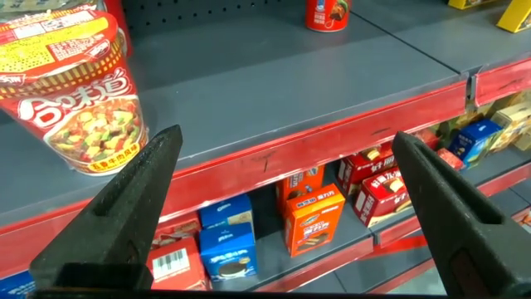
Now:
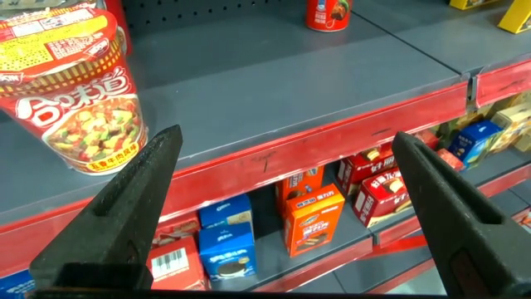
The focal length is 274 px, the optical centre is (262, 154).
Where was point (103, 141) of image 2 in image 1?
[104, 142]
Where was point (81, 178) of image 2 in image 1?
[83, 178]
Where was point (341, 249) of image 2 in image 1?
[342, 249]
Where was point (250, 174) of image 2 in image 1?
[250, 174]
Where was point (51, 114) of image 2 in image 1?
[52, 115]
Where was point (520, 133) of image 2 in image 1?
[520, 132]
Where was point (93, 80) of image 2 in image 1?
[94, 82]
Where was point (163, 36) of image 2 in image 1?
[163, 38]
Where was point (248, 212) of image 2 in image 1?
[249, 212]
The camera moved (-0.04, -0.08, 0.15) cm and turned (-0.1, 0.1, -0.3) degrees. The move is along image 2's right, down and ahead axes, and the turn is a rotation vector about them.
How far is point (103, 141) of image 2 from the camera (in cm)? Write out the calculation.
Same point in image 1: (104, 142)
Lens distortion: small
Without the rotation = (104, 142) rotated by (0.1, -0.1, 0.3) degrees = (103, 141)
Parallax in x = 103 - 103 = 0 px, too small to triangulate
Estimated depth ~ 22.0 cm
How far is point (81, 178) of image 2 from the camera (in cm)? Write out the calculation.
Same point in image 1: (83, 178)
Lens distortion: small
Without the rotation = (83, 178) rotated by (0.1, -0.1, 0.3) degrees = (82, 177)
Parallax in x = 82 - 81 = 1 px, too small to triangulate
Estimated depth ~ 23.8 cm
